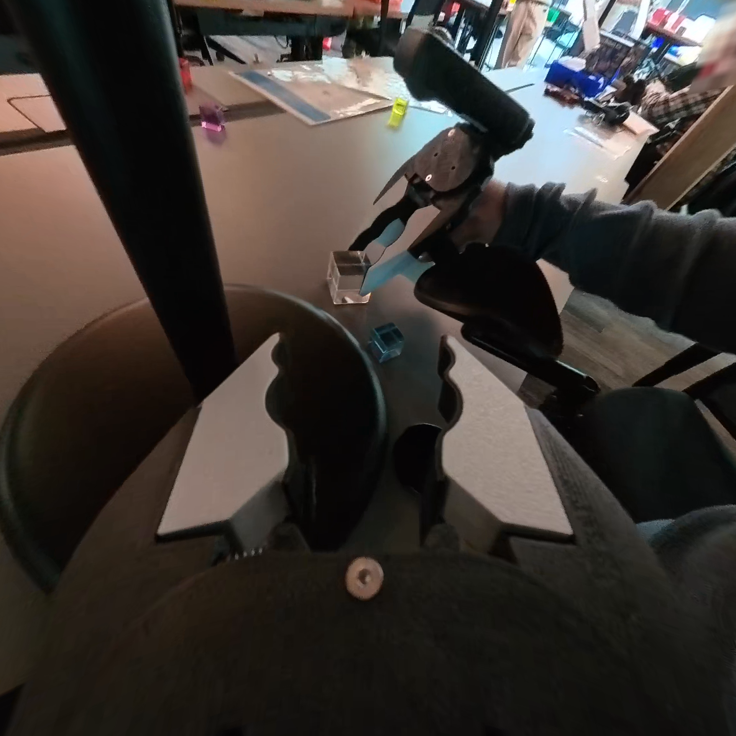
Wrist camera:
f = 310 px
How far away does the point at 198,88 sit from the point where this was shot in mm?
About 518 millimeters.
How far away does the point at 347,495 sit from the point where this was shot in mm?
About 201 millimeters.
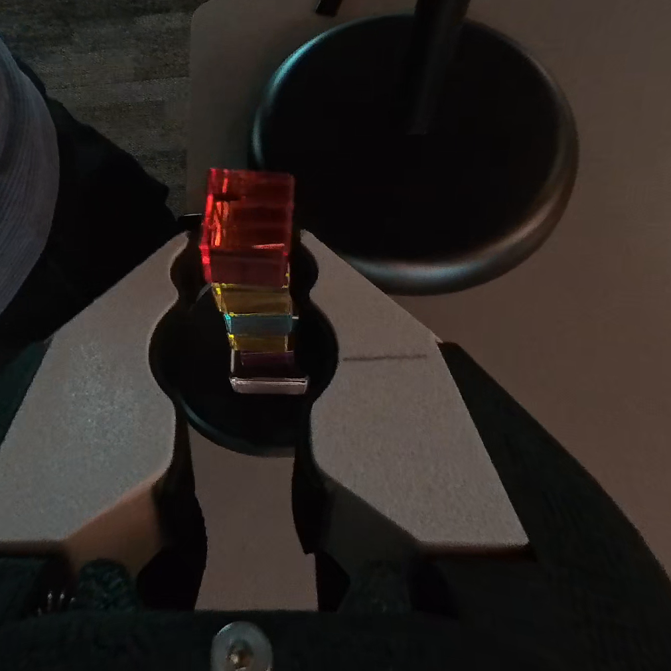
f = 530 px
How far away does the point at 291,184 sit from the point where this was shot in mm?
About 143 millimeters.
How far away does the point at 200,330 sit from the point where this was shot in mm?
About 291 millimeters.
